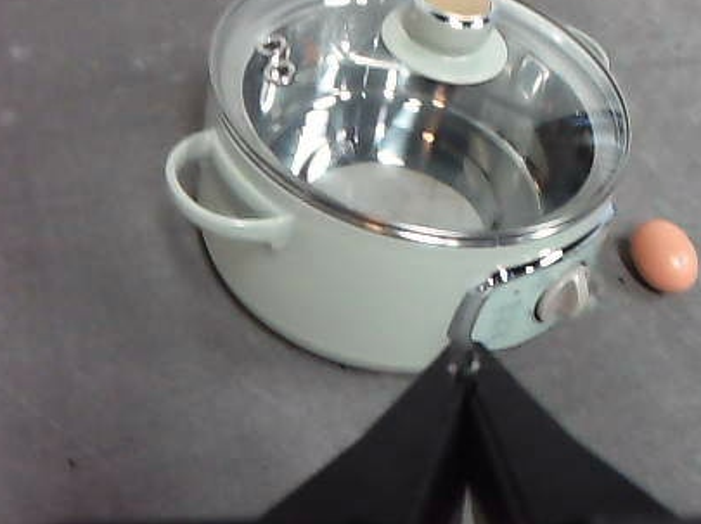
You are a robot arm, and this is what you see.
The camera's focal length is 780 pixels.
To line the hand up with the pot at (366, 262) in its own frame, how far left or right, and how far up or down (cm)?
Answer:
left 4.6; down 8.1
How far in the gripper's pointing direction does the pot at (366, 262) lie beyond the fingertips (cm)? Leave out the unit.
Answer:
22.3
